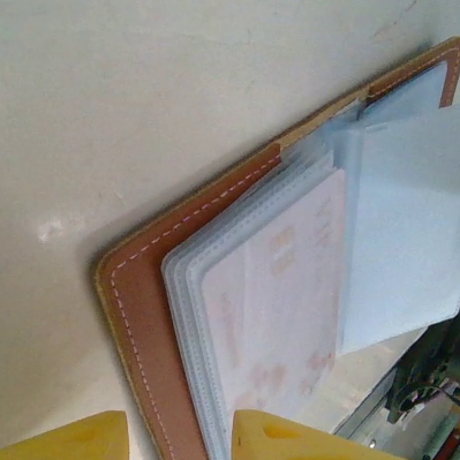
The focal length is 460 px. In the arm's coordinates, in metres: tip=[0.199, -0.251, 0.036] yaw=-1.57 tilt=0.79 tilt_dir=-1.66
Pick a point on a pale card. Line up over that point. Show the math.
Pale card: pixel (276, 287)
Where the gripper would land: (113, 380)
Error right in the picture ≈ 0.044 m
Error up in the picture ≈ 0.012 m
Picture right, in the arm's axes = (cos(yaw), sin(yaw)) = (cos(-1.57), sin(-1.57)) = (0.001, -1.000)
Picture up, in the arm's axes = (-sin(yaw), cos(yaw)) = (1.000, 0.001)
Move = error right × picture right + error up × picture up = 0.044 × (0.001, -1.000) + 0.012 × (1.000, 0.001) = (0.012, -0.044) m
New position = tip + move = (0.199, -0.251) + (0.012, -0.044) = (0.211, -0.295) m
Length of the move = √(0.012² + (-0.044)²) = 0.046 m
Lined up before the move (within 0.02 m)? 0.046 ≥ 0.02, so no
